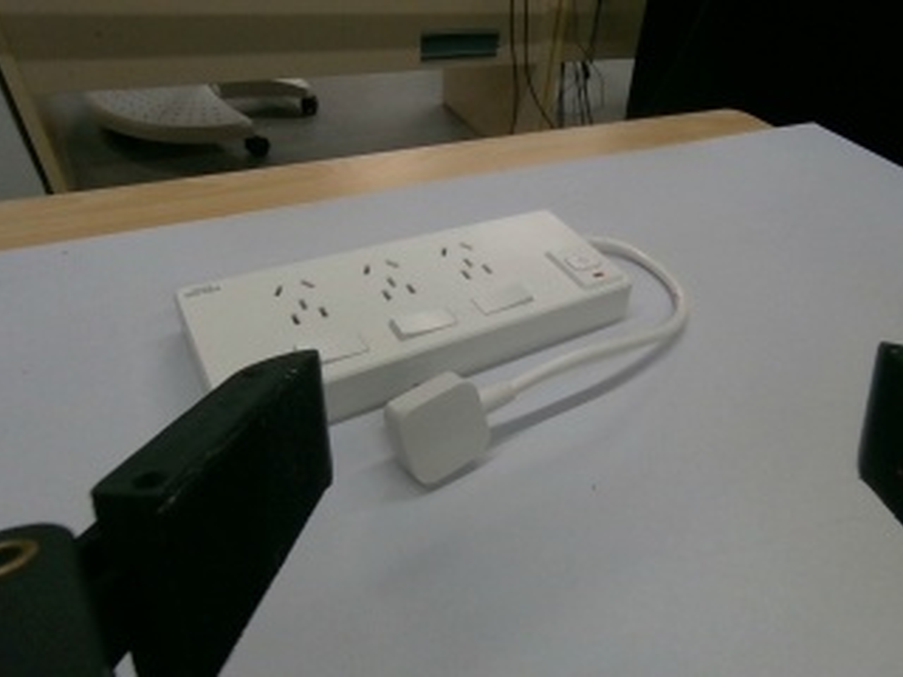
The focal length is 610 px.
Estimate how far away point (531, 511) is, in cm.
24.7
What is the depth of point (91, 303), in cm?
30.3
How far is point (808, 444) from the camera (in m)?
0.296
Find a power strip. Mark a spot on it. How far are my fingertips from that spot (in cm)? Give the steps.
Where the fingertips would meet: at (583, 379), depth: about 11.4 cm
Power strip: at (413, 308), depth: about 29.3 cm
Forward = object depth - fingertip depth = 29.3 - 11.4 = 17.9 cm
Right of the fingertips: about -6.6 cm
Down from the fingertips: about -2.2 cm
Total distance = sqrt(forward^2 + right^2 + down^2) = sqrt(17.9^2 + (-6.6)^2 + (-2.2)^2) = 19.2 cm
